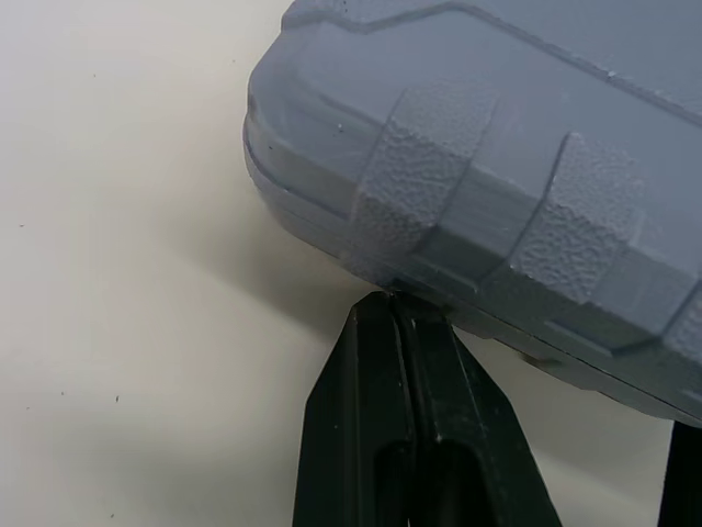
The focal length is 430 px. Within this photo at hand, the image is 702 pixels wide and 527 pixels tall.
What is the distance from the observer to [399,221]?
0.062 meters

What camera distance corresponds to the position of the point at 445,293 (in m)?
0.072

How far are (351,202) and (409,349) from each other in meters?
0.026

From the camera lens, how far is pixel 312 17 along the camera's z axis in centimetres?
6.4

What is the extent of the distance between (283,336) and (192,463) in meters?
0.030

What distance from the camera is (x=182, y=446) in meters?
0.085

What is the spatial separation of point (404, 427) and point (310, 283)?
0.048 metres

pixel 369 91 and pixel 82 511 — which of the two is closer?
pixel 369 91

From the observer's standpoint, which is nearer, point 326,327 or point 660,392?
point 660,392

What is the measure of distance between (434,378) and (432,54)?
0.154ft

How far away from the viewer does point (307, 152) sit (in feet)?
0.203

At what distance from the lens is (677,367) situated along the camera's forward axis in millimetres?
63

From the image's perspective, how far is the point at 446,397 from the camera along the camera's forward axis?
6.1cm

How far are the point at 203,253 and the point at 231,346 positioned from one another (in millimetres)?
22

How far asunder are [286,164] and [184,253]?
44 mm

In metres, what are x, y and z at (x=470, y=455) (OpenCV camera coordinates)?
(0.015, 0.025, 0.056)

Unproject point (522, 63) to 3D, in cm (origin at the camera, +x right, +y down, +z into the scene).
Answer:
(2.4, -2.9, 6.2)

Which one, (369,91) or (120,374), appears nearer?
(369,91)

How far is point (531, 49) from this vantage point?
62 millimetres

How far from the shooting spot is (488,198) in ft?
0.190

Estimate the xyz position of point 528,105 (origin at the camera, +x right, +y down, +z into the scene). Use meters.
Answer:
(0.024, -0.022, 0.060)
